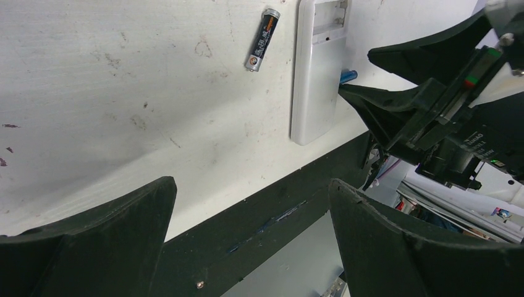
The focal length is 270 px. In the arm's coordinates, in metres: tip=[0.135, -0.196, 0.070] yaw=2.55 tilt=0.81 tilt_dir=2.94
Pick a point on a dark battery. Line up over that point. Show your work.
Dark battery: pixel (261, 39)
Going straight down, the gripper lands at: (190, 138)
Gap right in the picture ~ 0.061 m
Gap up in the picture ~ 0.058 m
Picture right, in the arm's axes = (cos(yaw), sin(yaw)) = (cos(2.55), sin(2.55)) = (-0.830, 0.558)
Picture up, in the arm's axes = (-sin(yaw), cos(yaw)) = (-0.558, -0.830)
Move = gap right * picture right + gap up * picture up = 0.061 * (-0.830, 0.558) + 0.058 * (-0.558, -0.830) = (-0.083, -0.014) m
New position = tip + move = (0.135, -0.196) + (-0.083, -0.014) = (0.052, -0.210) m
Distance to move = sqrt((-0.083)**2 + (-0.014)**2) = 0.084 m
Already lined up (within 0.02 m)? 0.084 >= 0.02, so no
